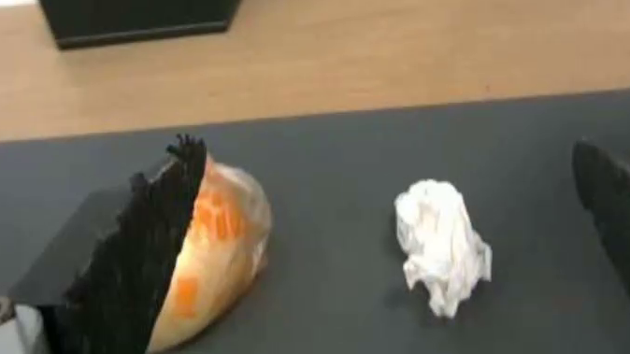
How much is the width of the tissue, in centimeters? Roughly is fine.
4 cm
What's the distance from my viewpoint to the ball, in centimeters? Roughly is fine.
23 cm
